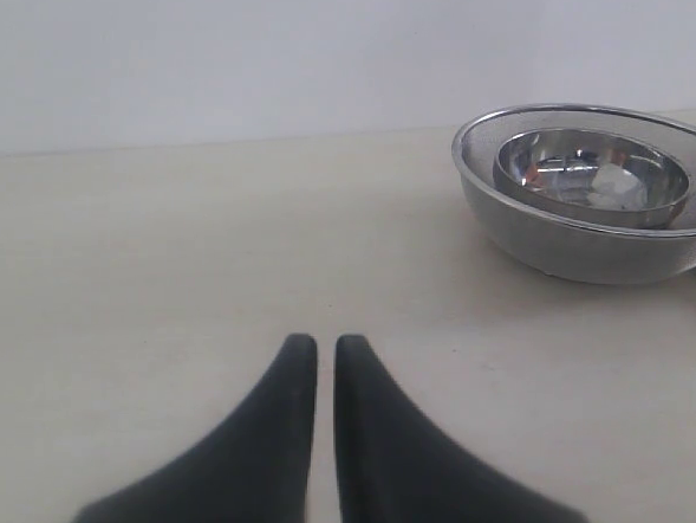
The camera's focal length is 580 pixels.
Operator: Give me the depth of the point at (573,245).
Robot: 0.382 m
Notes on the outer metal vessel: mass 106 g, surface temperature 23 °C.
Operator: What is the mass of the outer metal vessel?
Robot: The outer metal vessel has a mass of 106 g.
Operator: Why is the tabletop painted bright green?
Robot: The tabletop isn't green; it's a pale beige color.
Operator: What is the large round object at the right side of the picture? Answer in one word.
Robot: Bowl
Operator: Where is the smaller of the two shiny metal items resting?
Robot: It is sitting inside the larger metal one.
Operator: Along the viewing direction, how far away is the bowl at (591,179)?
Robot: 0.489 m
